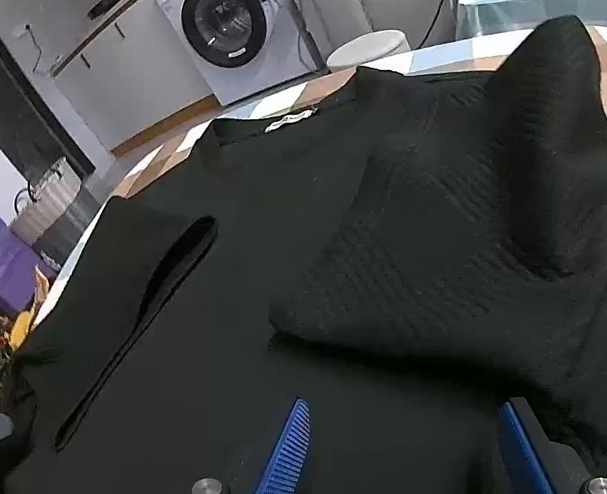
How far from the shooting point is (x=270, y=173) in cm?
37.7

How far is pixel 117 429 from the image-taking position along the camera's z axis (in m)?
0.248

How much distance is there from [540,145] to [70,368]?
0.395m

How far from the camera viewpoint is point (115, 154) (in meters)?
3.301

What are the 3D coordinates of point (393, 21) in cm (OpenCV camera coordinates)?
(33.2, -98.3, 160.0)

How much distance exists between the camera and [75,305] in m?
0.404

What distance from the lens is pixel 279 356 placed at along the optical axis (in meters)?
0.218

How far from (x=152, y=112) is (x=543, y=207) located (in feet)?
10.281

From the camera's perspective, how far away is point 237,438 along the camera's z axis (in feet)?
0.643

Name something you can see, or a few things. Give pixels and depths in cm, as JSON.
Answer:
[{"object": "black garment", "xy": [383, 277], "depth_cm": 21.1}]

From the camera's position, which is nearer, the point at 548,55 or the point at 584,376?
the point at 584,376

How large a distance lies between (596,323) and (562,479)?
3.07 inches

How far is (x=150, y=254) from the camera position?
0.374 metres

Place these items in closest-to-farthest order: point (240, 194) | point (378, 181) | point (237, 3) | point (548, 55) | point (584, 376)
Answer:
point (584, 376) → point (548, 55) → point (378, 181) → point (240, 194) → point (237, 3)

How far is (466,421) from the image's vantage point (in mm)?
137

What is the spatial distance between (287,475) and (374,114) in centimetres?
32.3

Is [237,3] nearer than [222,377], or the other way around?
[222,377]

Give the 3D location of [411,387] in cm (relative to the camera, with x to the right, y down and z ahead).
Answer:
(4.3, 5.7, 16.1)
